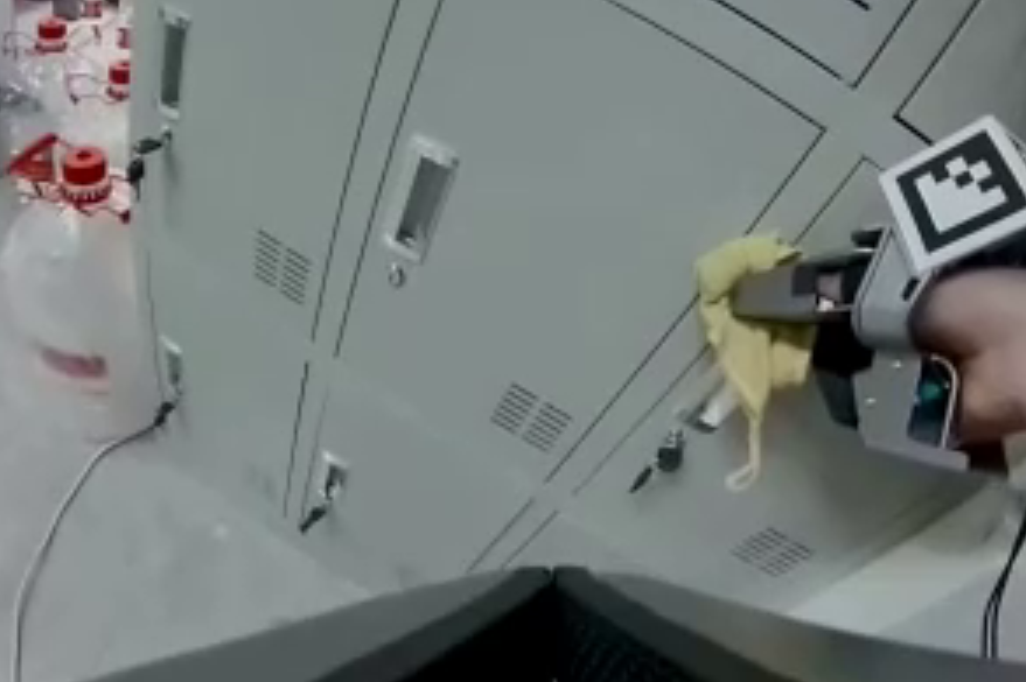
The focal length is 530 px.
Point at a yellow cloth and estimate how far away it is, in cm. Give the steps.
Location: (765, 354)
Endpoints: (722, 366), (812, 350)
Apparent span = √((812 − 722)² + (366 − 350)²) = 91 px
Actual span ≈ 5.7 cm
Depth = focal length × actual span / apparent span = 530 × 5.7 / 91 = 33.2 cm
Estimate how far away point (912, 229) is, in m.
0.22
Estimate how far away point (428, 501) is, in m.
0.63
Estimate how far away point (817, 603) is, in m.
0.50
